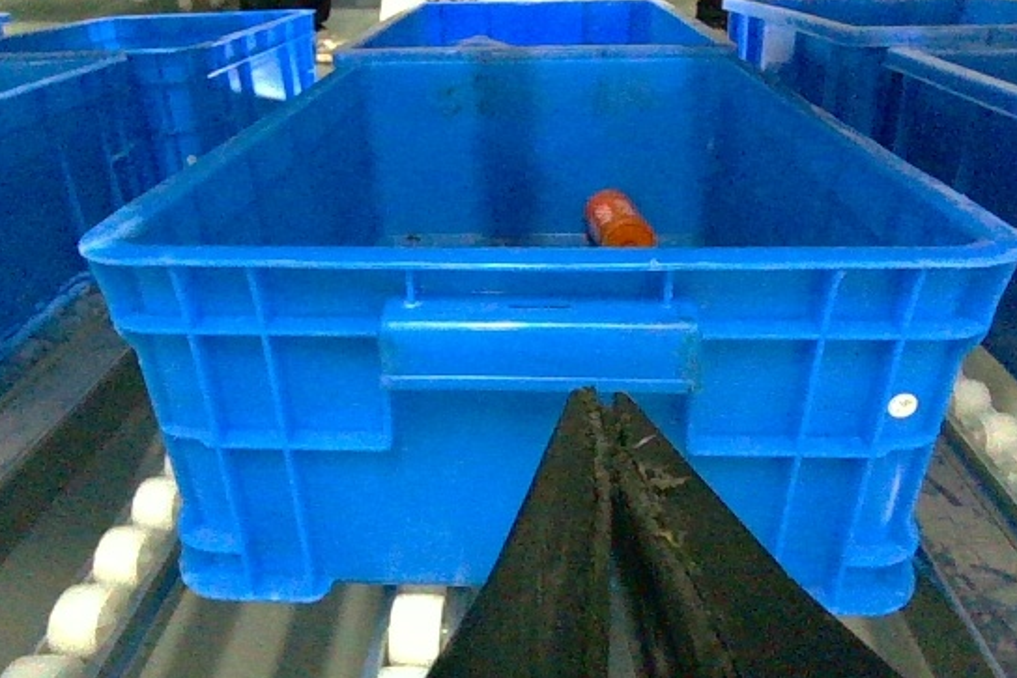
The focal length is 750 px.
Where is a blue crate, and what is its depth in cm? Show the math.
Pixel: (365, 303)
Endpoints: (113, 315), (980, 337)
Span in the image = √((980 - 113)² + (337 - 315)²) = 867 px
Actual span ≈ 29.6 cm
Depth = focal length · actual span / span in the image = 750 · 29.6 / 867 = 25.6 cm
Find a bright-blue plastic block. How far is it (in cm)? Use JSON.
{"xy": [12, 154], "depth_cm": 52.4}
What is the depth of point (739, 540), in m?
0.07
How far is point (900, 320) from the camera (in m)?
0.24
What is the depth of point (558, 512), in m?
0.08
